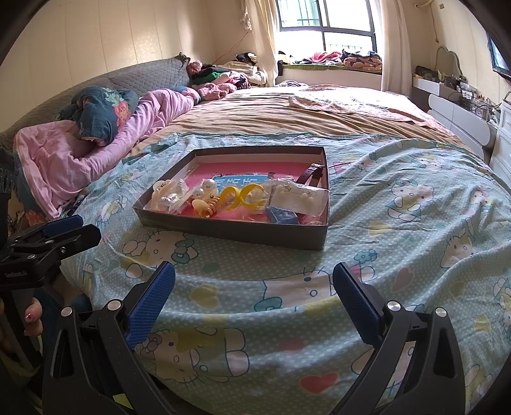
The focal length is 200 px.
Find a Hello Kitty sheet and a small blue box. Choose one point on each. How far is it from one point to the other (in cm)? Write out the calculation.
Hello Kitty sheet: at (254, 332), depth ≈ 15.4 cm
Small blue box: at (277, 215), depth ≈ 24.2 cm
Difference in the image plane ≈ 10.9 cm
Depth difference = 24.2 - 15.4 = 8.8 cm
Distance = √(difference in the image plane² + depth difference²) = √(10.9² + 8.8²) = 14.0 cm
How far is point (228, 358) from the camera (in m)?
0.135
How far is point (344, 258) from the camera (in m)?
0.203
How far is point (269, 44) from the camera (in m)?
1.888
